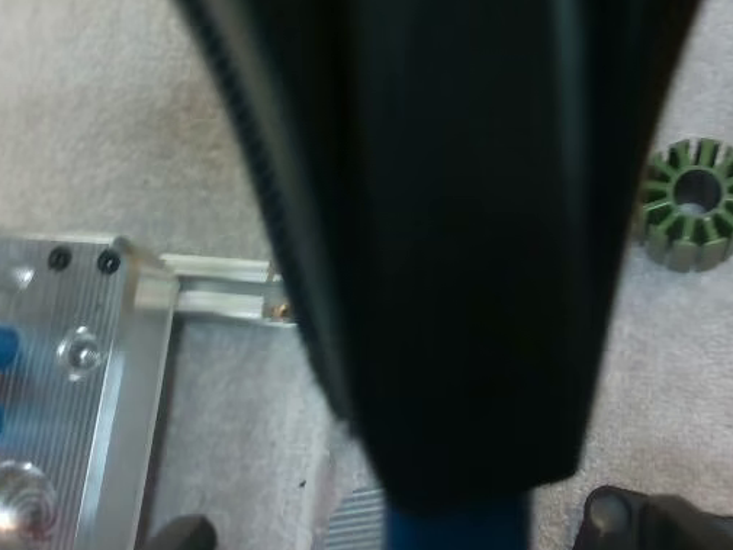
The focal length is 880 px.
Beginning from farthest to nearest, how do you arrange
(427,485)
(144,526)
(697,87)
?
(144,526) → (697,87) → (427,485)

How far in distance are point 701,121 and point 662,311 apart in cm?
7.9

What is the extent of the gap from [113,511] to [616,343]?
8.12 inches

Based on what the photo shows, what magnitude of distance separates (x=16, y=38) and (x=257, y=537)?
11.11 inches

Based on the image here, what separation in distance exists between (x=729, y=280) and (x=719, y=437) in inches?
2.37

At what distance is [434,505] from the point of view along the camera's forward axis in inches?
3.51

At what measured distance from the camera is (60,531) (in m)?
0.331

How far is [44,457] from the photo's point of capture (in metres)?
0.339

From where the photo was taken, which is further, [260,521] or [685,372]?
[260,521]

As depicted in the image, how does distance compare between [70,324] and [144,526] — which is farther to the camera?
[144,526]

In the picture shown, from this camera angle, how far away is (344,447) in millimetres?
366

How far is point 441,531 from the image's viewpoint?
9.4 cm

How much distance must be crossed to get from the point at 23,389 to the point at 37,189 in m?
0.128

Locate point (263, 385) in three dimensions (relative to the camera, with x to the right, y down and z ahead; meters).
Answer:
(-0.045, 0.048, 0.383)

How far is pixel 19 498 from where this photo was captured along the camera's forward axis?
340mm

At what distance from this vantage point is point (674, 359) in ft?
1.109

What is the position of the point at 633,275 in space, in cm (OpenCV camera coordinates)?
(10.6, 0.0, 34.9)

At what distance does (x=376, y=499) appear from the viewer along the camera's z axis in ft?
1.083

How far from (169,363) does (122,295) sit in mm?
60

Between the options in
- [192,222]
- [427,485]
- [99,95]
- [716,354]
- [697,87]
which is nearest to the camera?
[427,485]

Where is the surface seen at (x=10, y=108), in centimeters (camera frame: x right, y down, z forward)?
(-17.8, -8.3, 45.4)

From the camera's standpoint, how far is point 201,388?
0.391 metres
